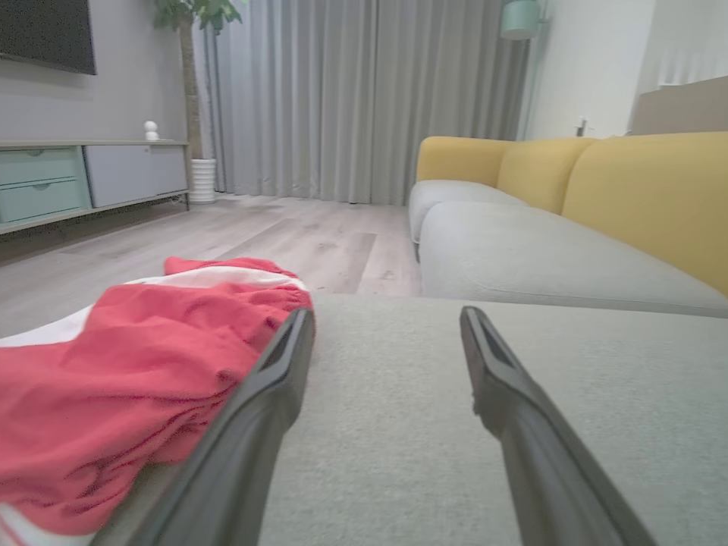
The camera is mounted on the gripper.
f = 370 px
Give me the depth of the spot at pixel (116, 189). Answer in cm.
212.8
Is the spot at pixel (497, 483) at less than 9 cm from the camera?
no
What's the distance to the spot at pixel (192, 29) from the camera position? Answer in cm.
318.1
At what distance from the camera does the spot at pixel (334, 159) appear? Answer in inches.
145.8
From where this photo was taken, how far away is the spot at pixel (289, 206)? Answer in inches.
131.7
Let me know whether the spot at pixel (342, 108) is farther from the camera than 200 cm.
yes
